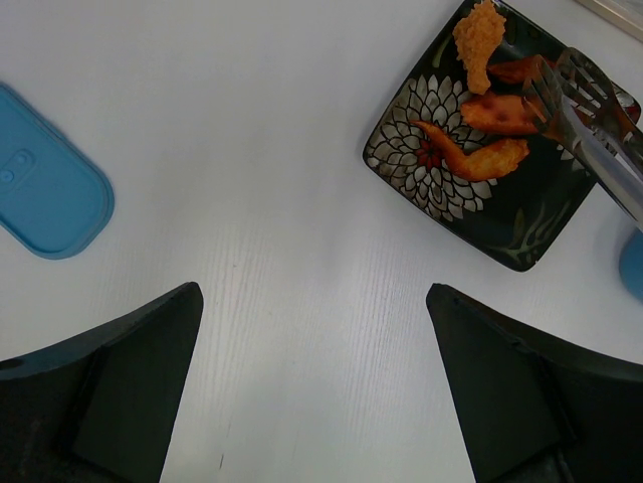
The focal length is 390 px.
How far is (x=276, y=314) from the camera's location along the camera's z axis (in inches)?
14.94

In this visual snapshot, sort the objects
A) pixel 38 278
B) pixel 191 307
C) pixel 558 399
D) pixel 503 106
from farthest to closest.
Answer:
pixel 38 278, pixel 503 106, pixel 191 307, pixel 558 399

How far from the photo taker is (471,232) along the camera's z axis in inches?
14.08

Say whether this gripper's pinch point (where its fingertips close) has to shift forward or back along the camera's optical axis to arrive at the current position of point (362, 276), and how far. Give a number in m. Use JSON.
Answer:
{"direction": "forward", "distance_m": 0.229}

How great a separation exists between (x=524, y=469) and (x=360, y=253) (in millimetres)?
296

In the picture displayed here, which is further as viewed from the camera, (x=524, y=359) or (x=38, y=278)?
(x=38, y=278)

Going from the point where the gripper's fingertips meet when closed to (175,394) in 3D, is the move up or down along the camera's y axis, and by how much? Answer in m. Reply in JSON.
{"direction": "down", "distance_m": 0.028}

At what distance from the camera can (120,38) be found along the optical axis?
0.37 metres

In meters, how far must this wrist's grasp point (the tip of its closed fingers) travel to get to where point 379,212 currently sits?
0.24

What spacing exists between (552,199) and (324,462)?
0.33m

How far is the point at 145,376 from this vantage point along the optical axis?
10.2cm

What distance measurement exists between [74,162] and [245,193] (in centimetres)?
16.3

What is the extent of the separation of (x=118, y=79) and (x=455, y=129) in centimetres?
32.2

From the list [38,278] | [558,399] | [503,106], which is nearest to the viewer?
[558,399]

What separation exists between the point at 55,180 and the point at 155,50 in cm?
15.4

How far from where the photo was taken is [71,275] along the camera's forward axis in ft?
1.23

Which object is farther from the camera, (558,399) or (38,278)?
(38,278)

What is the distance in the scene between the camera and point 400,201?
375 millimetres

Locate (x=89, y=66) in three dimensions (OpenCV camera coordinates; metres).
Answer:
(-0.221, -0.169, 0.367)

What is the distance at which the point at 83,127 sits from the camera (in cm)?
37.0

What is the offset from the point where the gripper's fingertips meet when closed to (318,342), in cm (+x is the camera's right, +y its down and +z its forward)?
(-0.2, 7.5, 23.2)

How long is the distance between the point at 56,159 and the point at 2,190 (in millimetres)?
59

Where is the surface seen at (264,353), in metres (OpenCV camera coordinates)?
(-0.057, 0.106, 0.381)

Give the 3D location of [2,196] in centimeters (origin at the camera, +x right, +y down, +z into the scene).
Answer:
(-30.2, -4.6, 36.5)

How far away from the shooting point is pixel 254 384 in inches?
15.05

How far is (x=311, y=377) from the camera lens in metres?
0.38
